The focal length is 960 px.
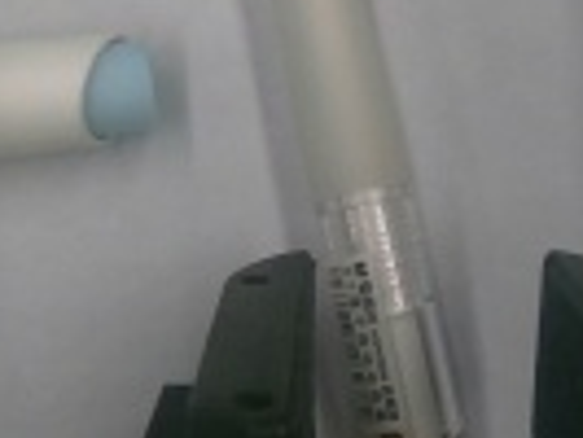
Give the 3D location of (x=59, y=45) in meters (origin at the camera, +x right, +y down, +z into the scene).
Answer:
(-0.025, -0.019, 0.105)

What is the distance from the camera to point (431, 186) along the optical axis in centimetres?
11.8

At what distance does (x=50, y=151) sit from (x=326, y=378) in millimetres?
42

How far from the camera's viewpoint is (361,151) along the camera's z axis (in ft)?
0.367

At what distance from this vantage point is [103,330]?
11.3 cm

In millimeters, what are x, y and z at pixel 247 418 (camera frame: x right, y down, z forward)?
(-3, 14, 68)

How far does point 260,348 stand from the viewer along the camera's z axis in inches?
3.05

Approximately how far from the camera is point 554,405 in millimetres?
90

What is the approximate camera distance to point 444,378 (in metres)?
0.109

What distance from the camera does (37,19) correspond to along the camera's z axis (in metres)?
0.114

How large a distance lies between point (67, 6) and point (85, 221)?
0.025 meters

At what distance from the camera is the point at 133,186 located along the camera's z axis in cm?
11.4

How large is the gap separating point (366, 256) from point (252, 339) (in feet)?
0.108

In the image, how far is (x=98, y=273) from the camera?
0.372 feet

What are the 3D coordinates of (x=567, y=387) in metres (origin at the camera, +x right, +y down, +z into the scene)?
(0.025, 0.015, 0.085)
